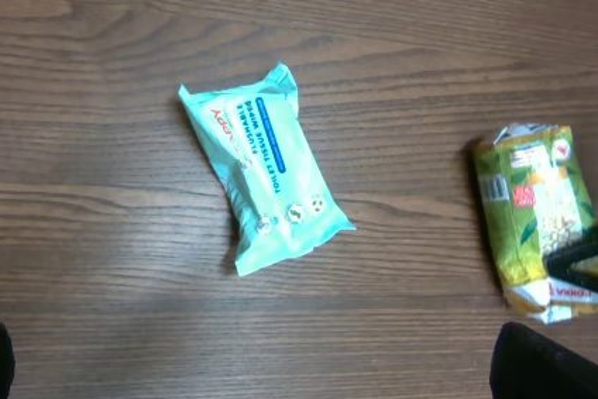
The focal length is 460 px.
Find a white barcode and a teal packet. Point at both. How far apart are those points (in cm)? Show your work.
White barcode: at (494, 191), depth ≈ 33.0 cm
Teal packet: at (244, 116), depth ≈ 28.6 cm
Offset across the image ≈ 18.7 cm
Depth offset = 33.0 - 28.6 = 4.4 cm
Straight-line distance = √(offset across the image² + depth offset²) = √(18.7² + 4.4²) = 19.2 cm
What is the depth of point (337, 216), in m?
0.296
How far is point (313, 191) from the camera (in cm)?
29.0
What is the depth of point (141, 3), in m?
0.313
